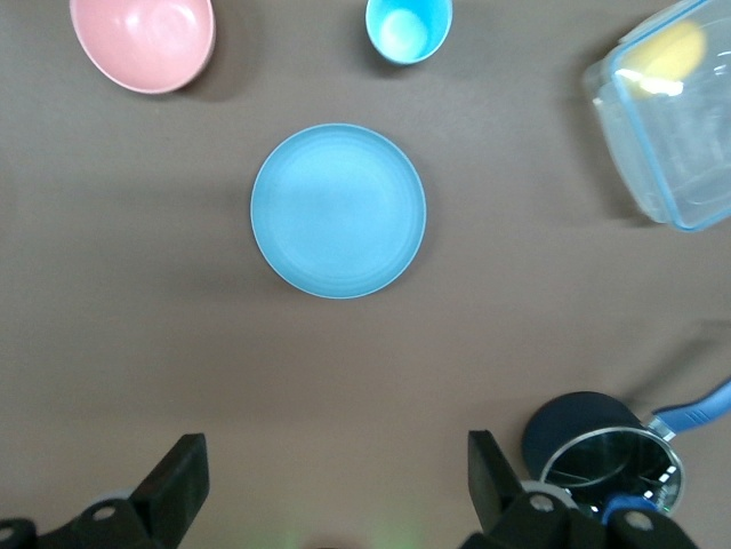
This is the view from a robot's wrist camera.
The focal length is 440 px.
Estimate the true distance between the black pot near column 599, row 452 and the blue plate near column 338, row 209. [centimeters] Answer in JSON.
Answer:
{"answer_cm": 44.4}
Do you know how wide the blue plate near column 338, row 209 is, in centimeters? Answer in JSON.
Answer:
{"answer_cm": 20.5}
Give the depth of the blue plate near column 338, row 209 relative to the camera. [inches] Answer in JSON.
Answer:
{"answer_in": 20.6}
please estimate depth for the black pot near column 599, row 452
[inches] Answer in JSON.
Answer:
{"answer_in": 21.7}
